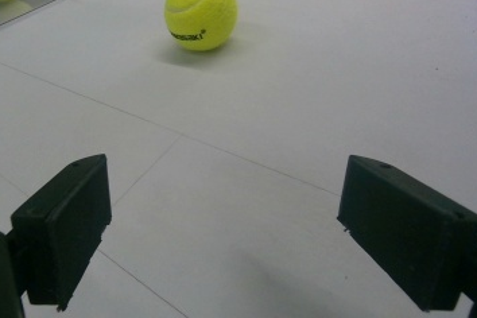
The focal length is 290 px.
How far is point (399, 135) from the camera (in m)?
0.18
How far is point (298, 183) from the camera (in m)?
0.17
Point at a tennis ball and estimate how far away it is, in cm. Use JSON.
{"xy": [201, 15], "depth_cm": 24.0}
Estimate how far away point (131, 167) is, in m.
0.19
